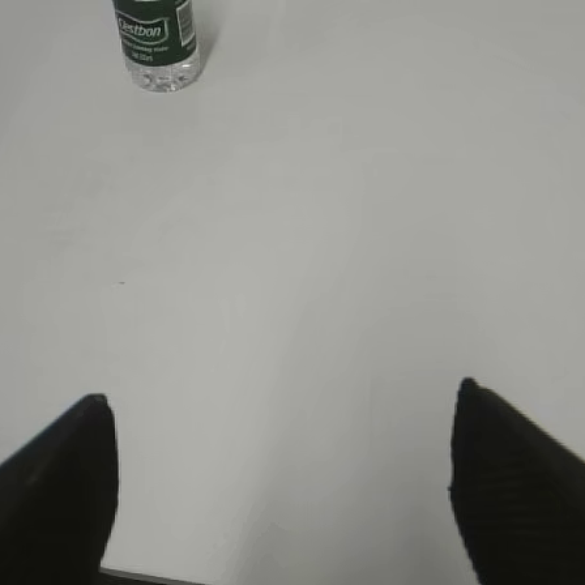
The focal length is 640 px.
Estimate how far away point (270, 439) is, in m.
0.348
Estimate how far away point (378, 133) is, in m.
0.494
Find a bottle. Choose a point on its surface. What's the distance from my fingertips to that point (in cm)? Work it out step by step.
Where the fingertips would meet: at (285, 424), depth ≈ 12.1 cm
Bottle: at (156, 29), depth ≈ 43.9 cm
Forward = object depth − fingertip depth = 43.9 − 12.1 = 31.8 cm
Right of the fingertips ≈ -9.1 cm
Down from the fingertips ≈ -20.3 cm
Distance = √(forward² + right² + down²) = √(31.8² + (-9.1)² + (-20.3)²) = 38.8 cm
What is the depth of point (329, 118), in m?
0.504
